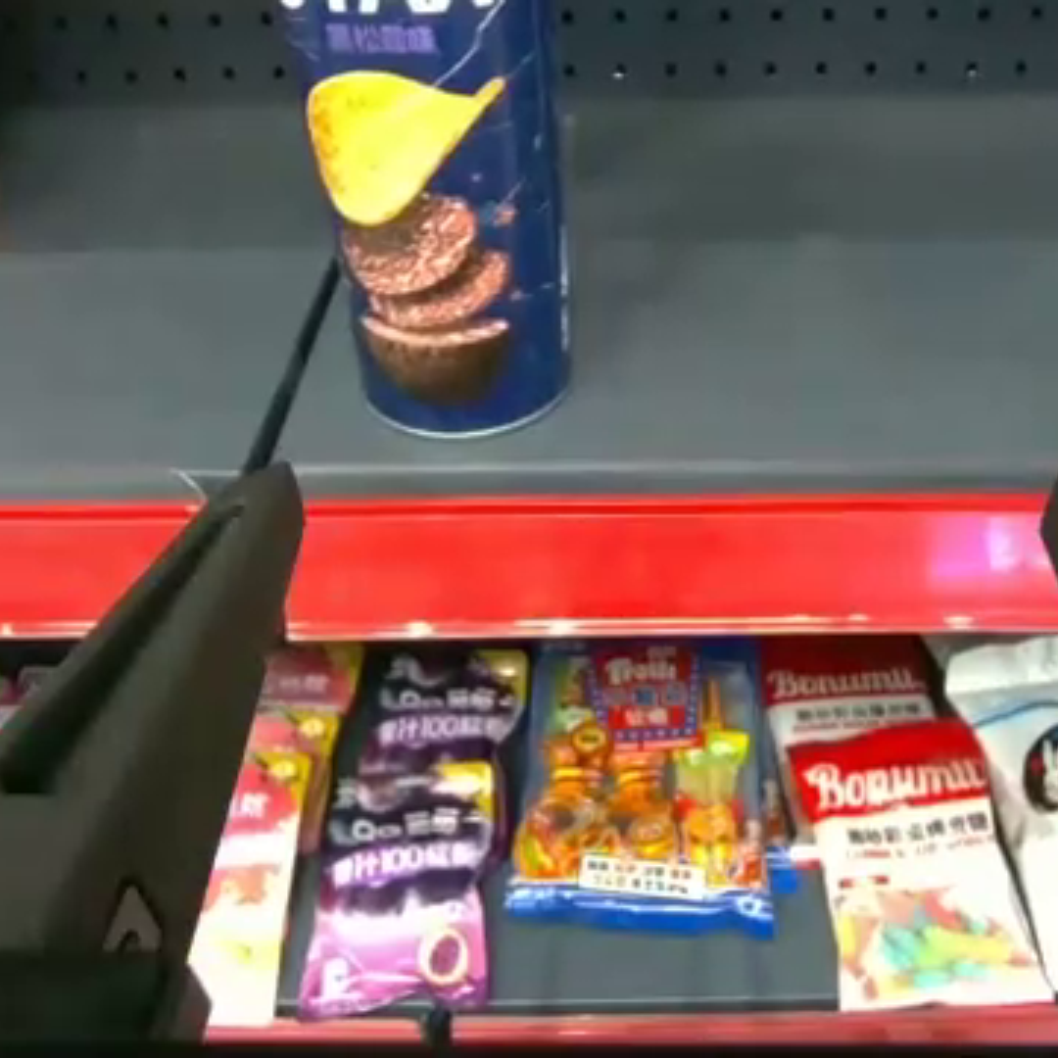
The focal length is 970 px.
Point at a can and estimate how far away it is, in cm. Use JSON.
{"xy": [427, 86], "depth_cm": 21.1}
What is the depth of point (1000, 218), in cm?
37.5
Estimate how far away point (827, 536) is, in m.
0.263
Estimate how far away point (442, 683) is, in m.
0.685
